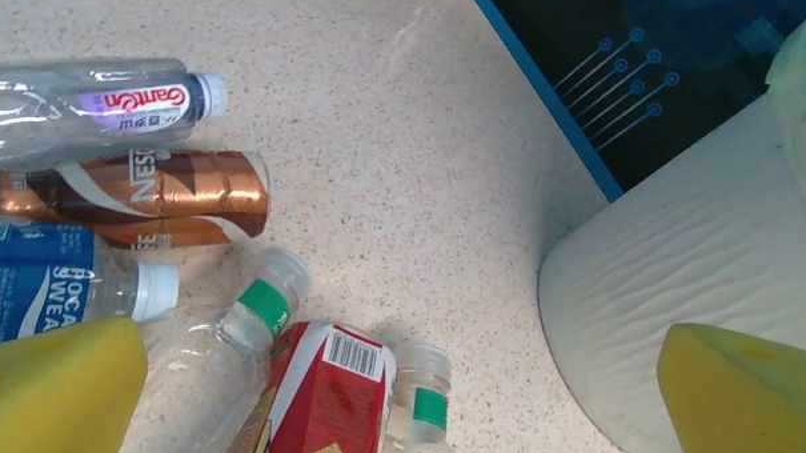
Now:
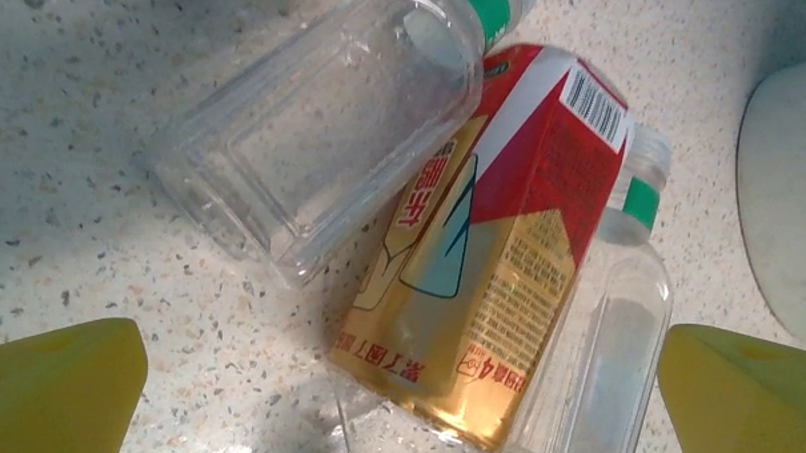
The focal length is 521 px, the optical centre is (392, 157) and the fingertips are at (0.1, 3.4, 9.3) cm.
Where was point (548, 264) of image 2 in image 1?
out of view
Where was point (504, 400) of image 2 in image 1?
out of view
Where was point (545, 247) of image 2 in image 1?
out of view
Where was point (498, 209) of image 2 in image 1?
out of view
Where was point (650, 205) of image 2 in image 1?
[439, 407]
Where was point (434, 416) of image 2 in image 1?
out of view
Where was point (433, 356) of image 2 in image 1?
out of view
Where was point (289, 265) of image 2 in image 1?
out of view
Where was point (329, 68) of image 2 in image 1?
[162, 380]
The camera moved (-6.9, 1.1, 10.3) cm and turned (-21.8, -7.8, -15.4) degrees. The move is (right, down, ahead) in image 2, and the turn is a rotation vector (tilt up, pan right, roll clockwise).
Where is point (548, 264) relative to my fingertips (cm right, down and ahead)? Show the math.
Same point in image 1: out of view, so can't triangulate
Estimated depth ~ 17.0 cm
Right of the camera = (x - centre x) * depth / focal length = (548 - 392) * 17.0 / 521 = 5.1 cm
Down from the camera = (y - centre y) * depth / focal length = (264 - 157) * 17.0 / 521 = 3.5 cm
Offset = (right, down, depth) - fingertips = (5.1, 3.5, 17.0) - (0.1, 3.4, 9.3) = (5.0, 0.1, 7.7) cm
Is that point where the fingertips would close? no
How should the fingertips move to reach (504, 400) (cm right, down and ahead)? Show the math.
Same point in image 1: out of view, so can't triangulate
Estimated depth ~ 15.6 cm
Right of the camera = (x - centre x) * depth / focal length = (504 - 392) * 15.6 / 521 = 3.4 cm
Down from the camera = (y - centre y) * depth / focal length = (400 - 157) * 15.6 / 521 = 7.3 cm
Offset = (right, down, depth) - fingertips = (3.4, 7.3, 15.6) - (0.1, 3.4, 9.3) = (3.3, 3.9, 6.3) cm
Is that point where the fingertips would close? no
